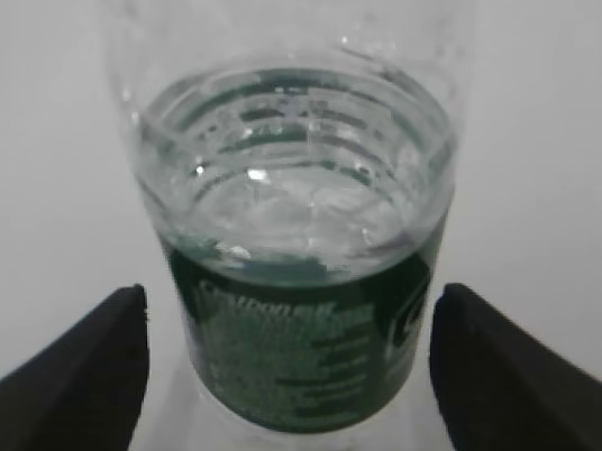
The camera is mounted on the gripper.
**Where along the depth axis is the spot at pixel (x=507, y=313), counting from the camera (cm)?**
17.7

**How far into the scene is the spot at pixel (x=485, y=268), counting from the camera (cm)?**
18.8

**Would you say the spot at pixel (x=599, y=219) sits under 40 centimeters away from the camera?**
yes

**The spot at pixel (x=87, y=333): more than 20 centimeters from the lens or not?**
no

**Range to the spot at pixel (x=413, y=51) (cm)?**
27.5

